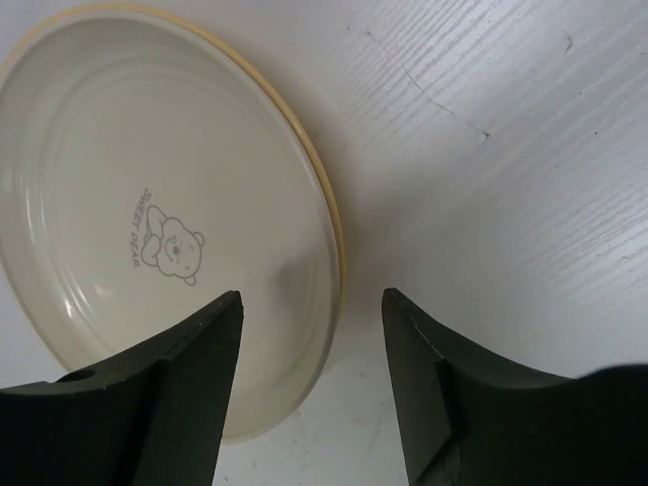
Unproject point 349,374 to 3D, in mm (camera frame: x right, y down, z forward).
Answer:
(12, 64, 201)

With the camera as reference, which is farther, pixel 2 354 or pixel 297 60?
pixel 2 354

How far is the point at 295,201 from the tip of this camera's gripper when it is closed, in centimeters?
3.9

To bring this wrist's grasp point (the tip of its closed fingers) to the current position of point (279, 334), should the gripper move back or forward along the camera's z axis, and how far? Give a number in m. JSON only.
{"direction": "forward", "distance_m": 0.034}

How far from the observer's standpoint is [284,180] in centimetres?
16.0

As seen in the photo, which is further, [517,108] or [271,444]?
[271,444]

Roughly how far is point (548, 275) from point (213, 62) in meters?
0.15

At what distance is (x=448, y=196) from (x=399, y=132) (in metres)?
0.03

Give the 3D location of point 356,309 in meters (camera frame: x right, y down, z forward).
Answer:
(0.014, 0.029, 0.186)

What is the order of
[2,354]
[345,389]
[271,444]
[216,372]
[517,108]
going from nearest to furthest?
1. [216,372]
2. [517,108]
3. [345,389]
4. [271,444]
5. [2,354]

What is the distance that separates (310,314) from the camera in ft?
0.56

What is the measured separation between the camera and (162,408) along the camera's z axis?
0.249 ft

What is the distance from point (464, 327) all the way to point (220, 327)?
0.11 metres

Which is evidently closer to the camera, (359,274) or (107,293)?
(359,274)

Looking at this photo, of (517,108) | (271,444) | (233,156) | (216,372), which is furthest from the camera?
(271,444)

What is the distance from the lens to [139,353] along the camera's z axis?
3.43 inches

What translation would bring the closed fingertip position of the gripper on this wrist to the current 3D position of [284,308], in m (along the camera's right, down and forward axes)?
(-0.014, 0.009, 0.030)

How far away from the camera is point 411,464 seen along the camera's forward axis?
0.332 feet

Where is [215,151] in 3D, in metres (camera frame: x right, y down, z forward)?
(-0.045, -0.039, 0.163)

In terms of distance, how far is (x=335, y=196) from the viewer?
6.66 inches

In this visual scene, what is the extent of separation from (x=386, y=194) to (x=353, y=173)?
0.052 feet

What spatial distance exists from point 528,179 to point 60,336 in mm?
241

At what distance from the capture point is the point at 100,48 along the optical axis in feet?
0.51

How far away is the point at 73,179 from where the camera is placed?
19.0cm

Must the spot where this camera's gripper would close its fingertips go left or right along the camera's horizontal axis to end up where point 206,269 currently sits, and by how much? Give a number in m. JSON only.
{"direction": "left", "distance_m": 0.050}

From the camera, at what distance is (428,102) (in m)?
0.15

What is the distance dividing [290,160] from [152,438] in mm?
107
